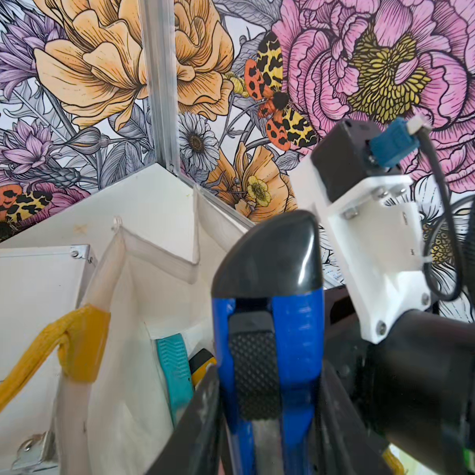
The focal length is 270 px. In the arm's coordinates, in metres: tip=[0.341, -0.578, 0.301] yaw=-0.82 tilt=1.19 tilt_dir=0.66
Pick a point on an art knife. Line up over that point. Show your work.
Art knife: at (268, 295)
Spot straight below the gripper: (269, 380)
Gap right in the image ~ -0.008 m
Gap up in the image ~ 0.012 m
Image right, in the arm's axes = (cos(yaw), sin(yaw)) = (cos(-0.82), sin(-0.82)) = (0.682, -0.731)
Image up, in the arm's axes = (-sin(yaw), cos(yaw)) = (0.731, 0.682)
Move = gap right * image right + gap up * image up = -0.008 * (0.682, -0.731) + 0.012 * (0.731, 0.682) = (0.003, 0.014) m
Target = tip + move = (0.341, -0.578) + (0.003, 0.014) = (0.344, -0.564) m
Length of the move = sqrt(0.003**2 + 0.014**2) = 0.014 m
Lined up before the move (within 0.02 m)? 0.014 < 0.02, so yes
